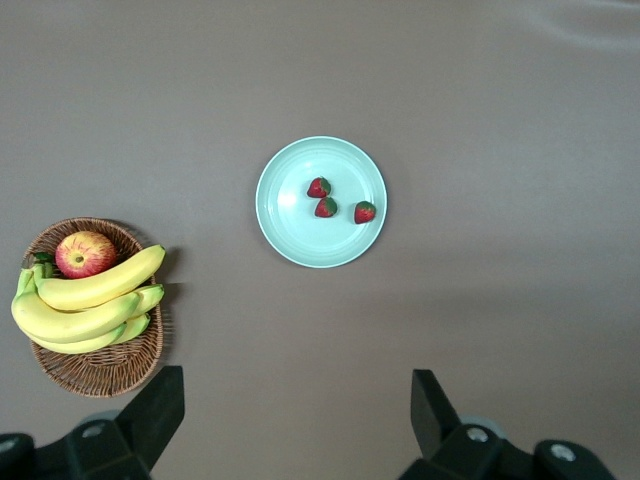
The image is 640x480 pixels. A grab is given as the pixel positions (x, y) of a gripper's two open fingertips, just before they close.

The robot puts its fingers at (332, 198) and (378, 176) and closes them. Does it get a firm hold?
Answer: No

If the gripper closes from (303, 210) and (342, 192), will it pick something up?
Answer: Yes

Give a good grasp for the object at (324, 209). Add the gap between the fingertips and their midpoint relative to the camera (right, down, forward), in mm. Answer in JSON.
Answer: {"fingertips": [[311, 171], [334, 225]], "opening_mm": 90, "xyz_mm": [0, -71, 602]}

